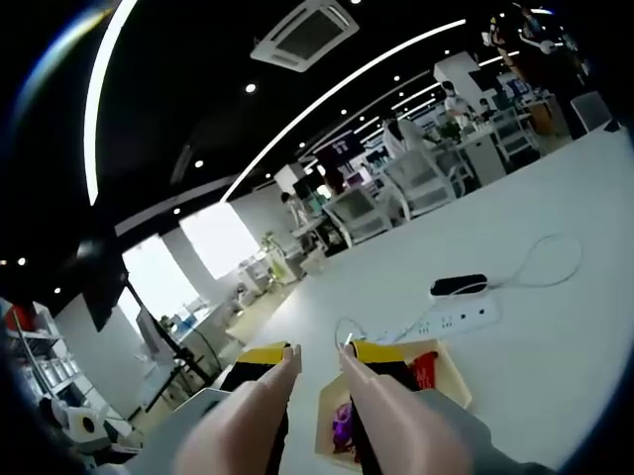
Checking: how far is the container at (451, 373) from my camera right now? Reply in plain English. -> That's 0.6 feet.
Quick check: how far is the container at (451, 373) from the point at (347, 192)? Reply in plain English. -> The distance is about 5.8 feet.
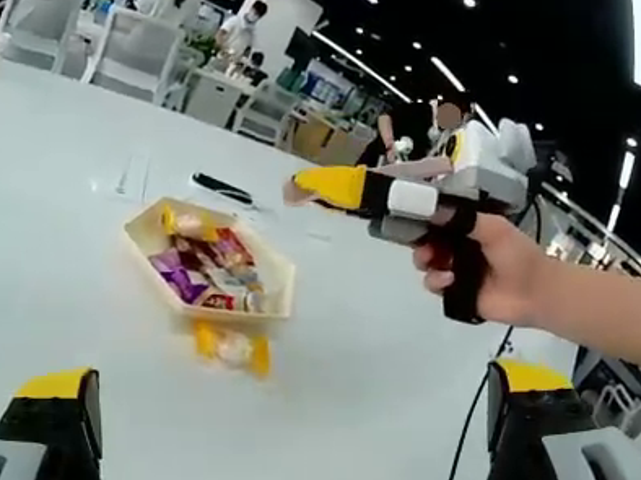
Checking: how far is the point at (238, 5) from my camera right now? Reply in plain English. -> That's 16.3 feet.
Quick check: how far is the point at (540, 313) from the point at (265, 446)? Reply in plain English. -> The distance is about 0.8 feet.
